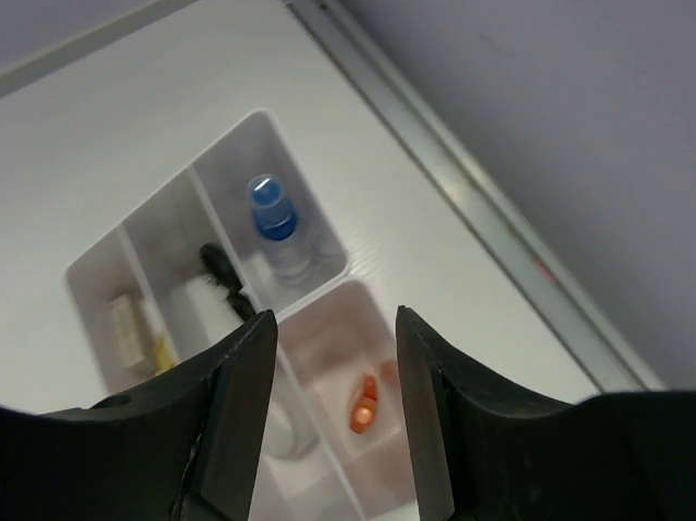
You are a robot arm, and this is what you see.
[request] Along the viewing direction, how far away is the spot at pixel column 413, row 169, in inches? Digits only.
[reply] 14.1
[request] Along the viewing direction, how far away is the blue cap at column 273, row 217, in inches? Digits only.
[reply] 8.4
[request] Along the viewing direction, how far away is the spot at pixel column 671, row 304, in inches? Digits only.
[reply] 11.6
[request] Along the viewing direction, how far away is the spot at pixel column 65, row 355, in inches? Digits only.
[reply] 12.0
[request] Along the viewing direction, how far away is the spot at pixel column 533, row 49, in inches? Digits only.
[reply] 10.8
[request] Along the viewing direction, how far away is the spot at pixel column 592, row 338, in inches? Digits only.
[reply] 13.0
